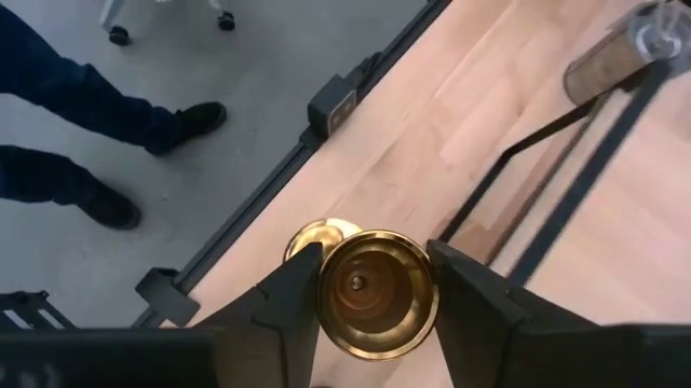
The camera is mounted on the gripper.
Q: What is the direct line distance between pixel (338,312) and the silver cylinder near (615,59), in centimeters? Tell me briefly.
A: distance from pixel (338,312) to the silver cylinder near (615,59) is roughly 41.0 centimeters
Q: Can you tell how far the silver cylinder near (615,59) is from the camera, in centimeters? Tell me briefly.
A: Along the camera's viewing axis, the silver cylinder near (615,59) is 34.7 centimeters out.
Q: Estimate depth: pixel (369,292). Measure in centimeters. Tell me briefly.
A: Pixel (369,292) appears at a camera distance of 9.6 centimeters.
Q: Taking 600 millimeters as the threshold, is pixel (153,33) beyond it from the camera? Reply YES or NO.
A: YES
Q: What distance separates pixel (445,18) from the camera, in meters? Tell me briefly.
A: The distance between the lens and pixel (445,18) is 0.425 meters.
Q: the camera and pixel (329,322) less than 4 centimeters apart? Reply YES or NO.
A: NO
